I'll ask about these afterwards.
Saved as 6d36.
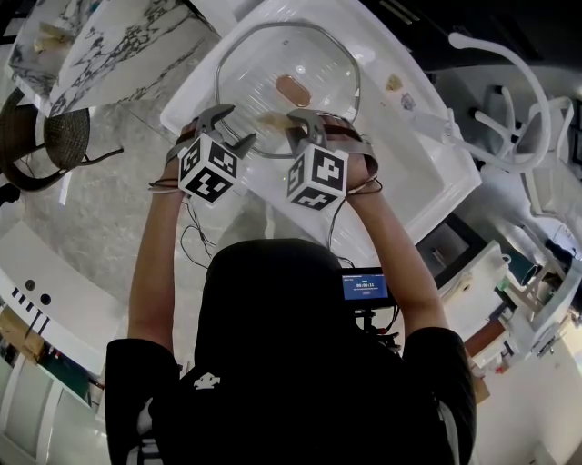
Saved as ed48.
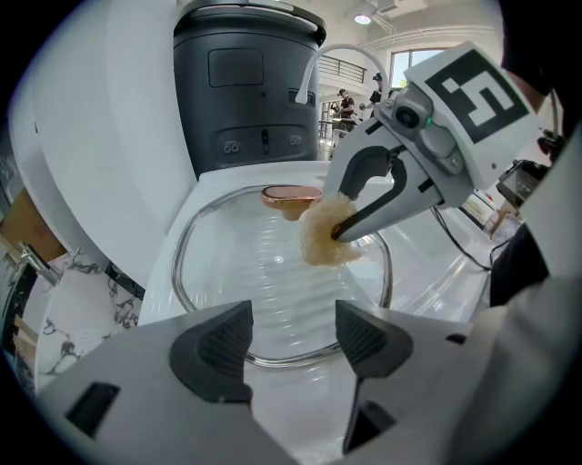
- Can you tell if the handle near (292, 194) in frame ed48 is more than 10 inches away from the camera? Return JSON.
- {"value": false}
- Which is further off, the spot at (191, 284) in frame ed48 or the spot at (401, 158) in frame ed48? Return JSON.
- {"value": "spot at (191, 284) in frame ed48"}
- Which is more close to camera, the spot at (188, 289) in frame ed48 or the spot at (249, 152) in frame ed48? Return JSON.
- {"value": "spot at (188, 289) in frame ed48"}
